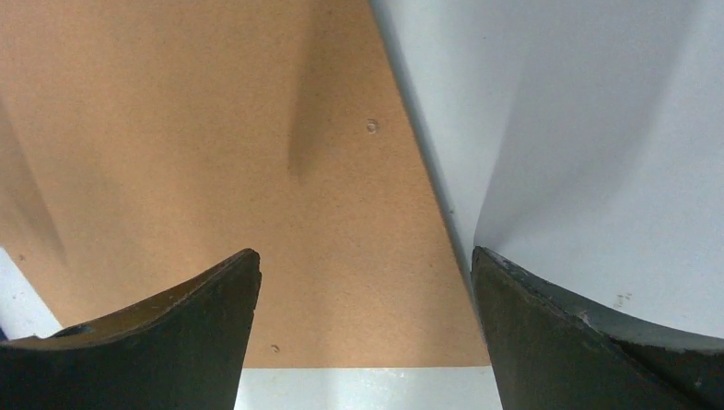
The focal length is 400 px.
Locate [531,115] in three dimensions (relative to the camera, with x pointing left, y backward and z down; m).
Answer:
(-0.052, -0.120, -0.027)

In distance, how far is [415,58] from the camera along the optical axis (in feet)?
0.415

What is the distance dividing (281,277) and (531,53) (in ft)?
0.462

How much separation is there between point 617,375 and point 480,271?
7.5 cm

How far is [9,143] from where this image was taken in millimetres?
224

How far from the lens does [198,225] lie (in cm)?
19.6

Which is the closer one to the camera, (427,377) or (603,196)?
(603,196)

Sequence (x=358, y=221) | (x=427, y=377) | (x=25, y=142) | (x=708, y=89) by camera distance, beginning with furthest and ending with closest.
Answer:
(x=25, y=142) → (x=427, y=377) → (x=358, y=221) → (x=708, y=89)

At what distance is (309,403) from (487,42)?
8.23 inches

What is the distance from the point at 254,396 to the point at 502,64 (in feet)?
0.769

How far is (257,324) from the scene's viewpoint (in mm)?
213

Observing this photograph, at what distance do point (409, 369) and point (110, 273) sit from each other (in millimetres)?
189

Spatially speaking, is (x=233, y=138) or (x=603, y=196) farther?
(x=233, y=138)

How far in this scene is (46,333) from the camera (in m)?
0.318

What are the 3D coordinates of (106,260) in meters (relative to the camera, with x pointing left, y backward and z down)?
(0.154, -0.239, 0.033)

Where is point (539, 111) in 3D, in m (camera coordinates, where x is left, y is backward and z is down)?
(-0.054, -0.119, -0.028)

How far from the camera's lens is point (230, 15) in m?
0.142

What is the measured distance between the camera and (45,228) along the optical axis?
9.80 inches

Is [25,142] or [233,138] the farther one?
[25,142]

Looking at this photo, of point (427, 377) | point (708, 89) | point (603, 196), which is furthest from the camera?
point (427, 377)

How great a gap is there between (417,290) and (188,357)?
9.8 centimetres

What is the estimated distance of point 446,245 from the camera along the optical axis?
15.0 centimetres

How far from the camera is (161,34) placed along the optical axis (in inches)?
6.15
